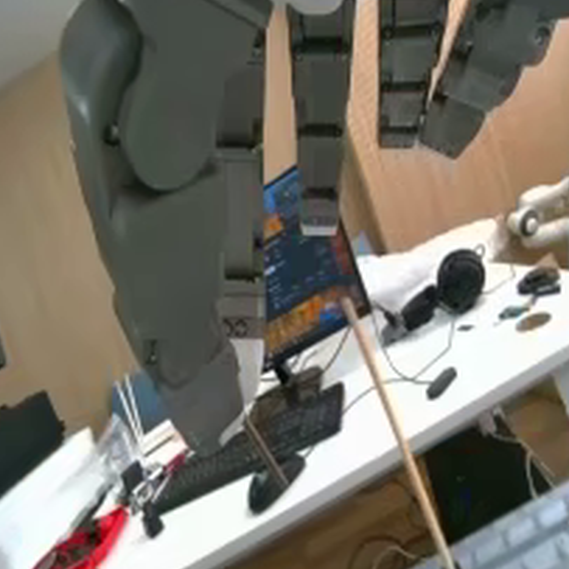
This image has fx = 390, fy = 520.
Query: From the camera's viewpoint, is the spot at pixel (x=88, y=348) closer in than the spot at pixel (x=382, y=559)?
Result: No
Query: how about the spot at pixel (x=77, y=214), is it farther than 6.5 m from the camera
Result: No
Query: Tell me the distance from the camera to the spot at pixel (x=402, y=189). [metres]
Result: Approx. 2.44 m
Query: Give the depth of the spot at pixel (x=500, y=522) relative to the camera. [metres]
Result: Approx. 0.29 m
